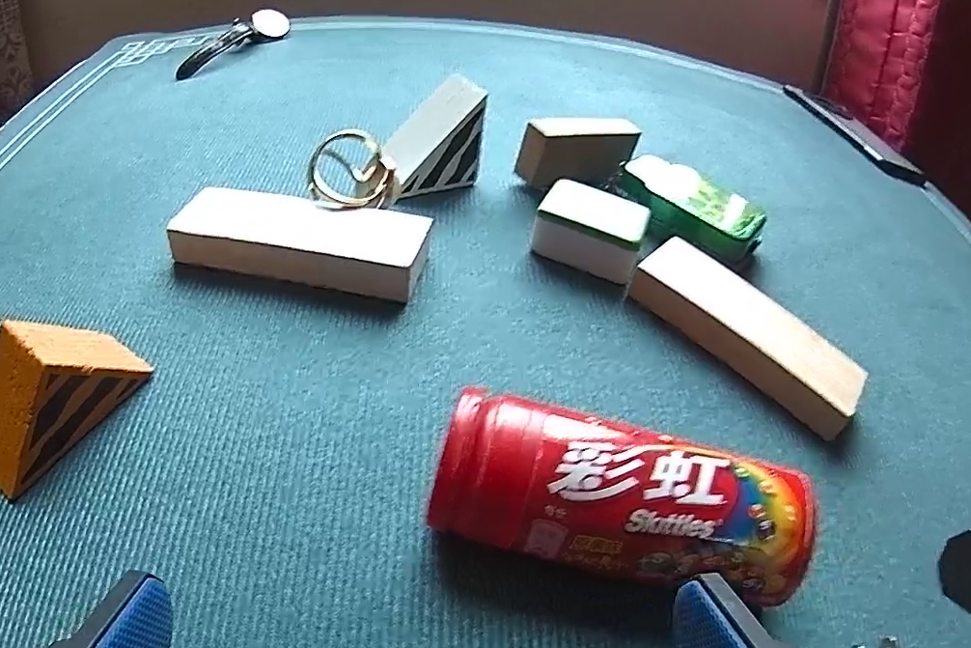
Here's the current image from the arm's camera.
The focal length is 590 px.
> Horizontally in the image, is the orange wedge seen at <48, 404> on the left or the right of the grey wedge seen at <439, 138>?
left
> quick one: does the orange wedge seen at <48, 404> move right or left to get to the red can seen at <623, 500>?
right
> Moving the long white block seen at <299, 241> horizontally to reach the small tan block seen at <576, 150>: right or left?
right
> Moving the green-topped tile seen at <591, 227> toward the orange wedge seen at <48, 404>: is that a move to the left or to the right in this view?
left
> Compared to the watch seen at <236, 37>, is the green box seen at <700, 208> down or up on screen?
down
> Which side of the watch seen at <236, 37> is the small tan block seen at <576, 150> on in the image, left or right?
right
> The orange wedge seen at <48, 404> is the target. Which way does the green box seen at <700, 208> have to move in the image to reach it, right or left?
left
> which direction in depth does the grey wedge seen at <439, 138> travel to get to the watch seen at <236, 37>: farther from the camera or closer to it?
farther
